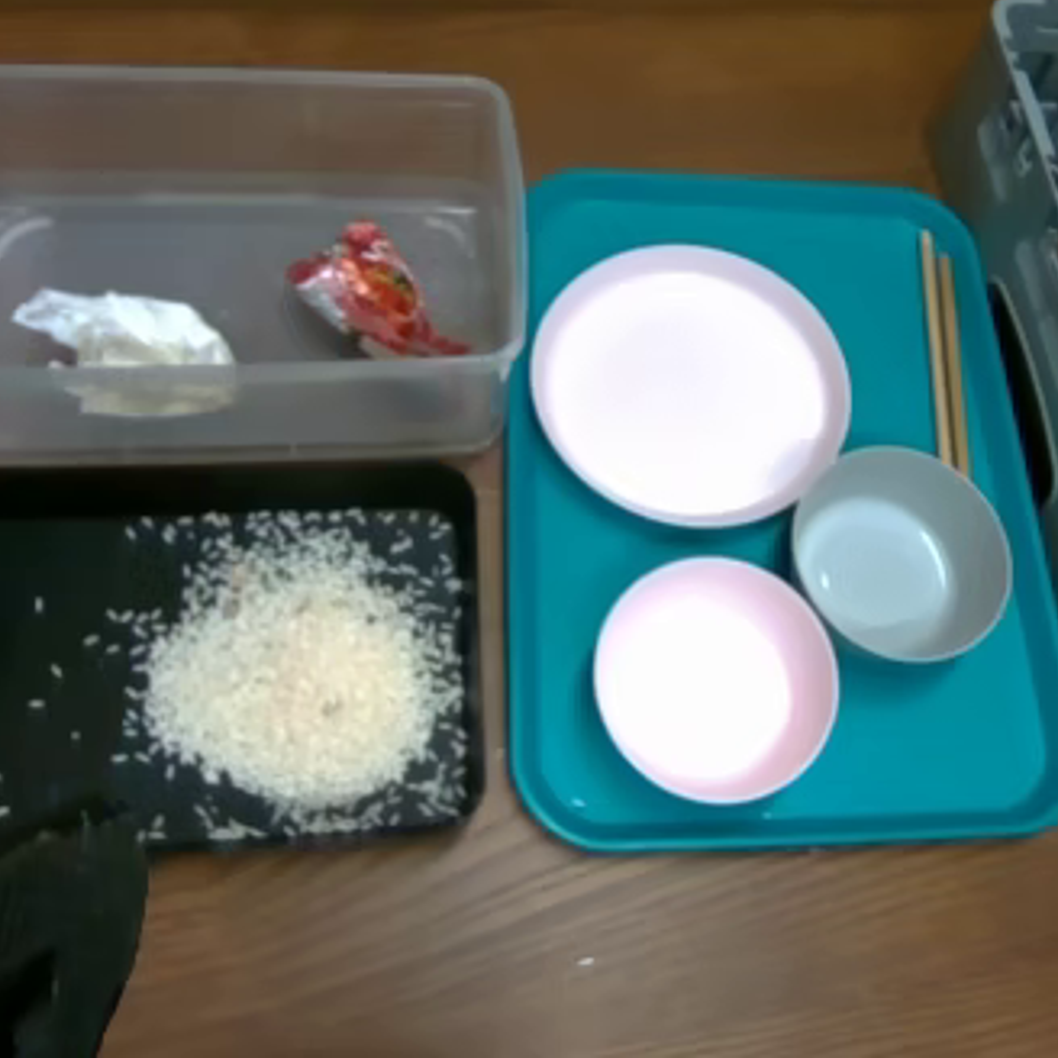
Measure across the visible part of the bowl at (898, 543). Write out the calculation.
True span: about 12.0 cm
Opposite edges: (823, 476), (982, 636)
Span in the image = sqrt((982 - 823)^2 + (636 - 476)^2) = 226 px
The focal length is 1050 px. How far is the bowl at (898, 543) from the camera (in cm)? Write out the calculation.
Depth = focal length * true span / span in the image = 1050 * 12.0 / 226 = 55.8 cm
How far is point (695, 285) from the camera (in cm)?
64.3
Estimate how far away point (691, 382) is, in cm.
62.1
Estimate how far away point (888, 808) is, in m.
0.539
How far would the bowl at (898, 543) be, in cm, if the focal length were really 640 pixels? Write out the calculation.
Depth = focal length * true span / span in the image = 640 * 12.0 / 226 = 34.0 cm
